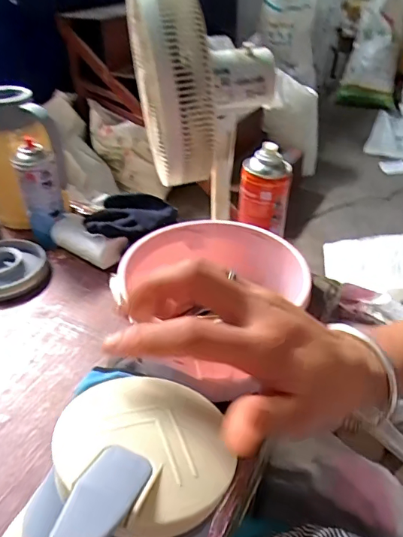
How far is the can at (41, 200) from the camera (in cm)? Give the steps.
Endpoints: (23, 139), (54, 246)
Physical size ~ 19.2 cm
Size in pixels = sqrt((54 - 23)**2 + (246 - 139)**2) = 111 px
Focal length ~ 460 px
Depth = focal length * physical size / size in pixels = 460 * 19.2 / 111 = 79.6 cm
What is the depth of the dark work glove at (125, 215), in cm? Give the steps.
Endpoints: (85, 218), (177, 218)
Physical size ~ 16.2 cm
Size in pixels = 177 - 85 = 92 px
Depth = focal length * physical size / size in pixels = 460 * 16.2 / 92 = 81.0 cm
